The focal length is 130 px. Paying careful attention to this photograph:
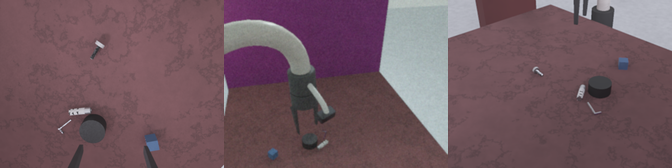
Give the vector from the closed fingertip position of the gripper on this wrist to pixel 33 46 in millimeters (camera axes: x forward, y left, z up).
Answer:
(139, 169, 147)

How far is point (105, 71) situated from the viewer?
0.898ft

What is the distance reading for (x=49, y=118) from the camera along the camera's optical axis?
0.31 m

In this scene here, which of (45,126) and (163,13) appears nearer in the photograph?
(163,13)

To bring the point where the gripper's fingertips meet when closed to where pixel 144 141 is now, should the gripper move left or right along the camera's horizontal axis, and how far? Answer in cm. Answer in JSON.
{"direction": "right", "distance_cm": 7.7}

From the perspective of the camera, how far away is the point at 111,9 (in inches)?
9.61

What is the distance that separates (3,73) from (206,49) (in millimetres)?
437

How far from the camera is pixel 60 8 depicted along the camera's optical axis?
0.25 meters

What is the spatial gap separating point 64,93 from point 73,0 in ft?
0.63

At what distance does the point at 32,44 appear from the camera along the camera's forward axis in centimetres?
27.1

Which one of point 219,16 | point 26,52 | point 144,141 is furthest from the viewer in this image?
point 144,141

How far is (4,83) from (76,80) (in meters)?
0.17

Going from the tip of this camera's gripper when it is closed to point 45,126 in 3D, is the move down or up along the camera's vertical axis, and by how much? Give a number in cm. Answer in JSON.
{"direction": "down", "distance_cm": 3.9}

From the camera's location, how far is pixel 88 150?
32.7 cm

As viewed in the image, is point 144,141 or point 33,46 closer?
point 33,46

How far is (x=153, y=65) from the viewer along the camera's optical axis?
26.4cm

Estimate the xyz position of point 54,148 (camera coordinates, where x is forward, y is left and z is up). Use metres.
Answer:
(0.333, 0.150, -0.168)

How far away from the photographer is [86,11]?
248mm

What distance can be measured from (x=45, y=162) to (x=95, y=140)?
0.18 meters

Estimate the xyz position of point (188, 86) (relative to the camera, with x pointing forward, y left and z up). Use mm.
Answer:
(270, -161, -4)

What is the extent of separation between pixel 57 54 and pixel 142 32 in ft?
0.59

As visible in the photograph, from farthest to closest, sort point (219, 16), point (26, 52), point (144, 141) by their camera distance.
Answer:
point (144, 141) → point (26, 52) → point (219, 16)

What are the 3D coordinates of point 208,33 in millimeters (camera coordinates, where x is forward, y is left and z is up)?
(243, -184, 95)

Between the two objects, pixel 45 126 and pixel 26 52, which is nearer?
pixel 26 52

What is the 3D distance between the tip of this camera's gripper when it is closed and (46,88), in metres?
0.23

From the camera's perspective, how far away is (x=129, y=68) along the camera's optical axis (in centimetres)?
26.9

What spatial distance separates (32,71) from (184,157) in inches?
16.22
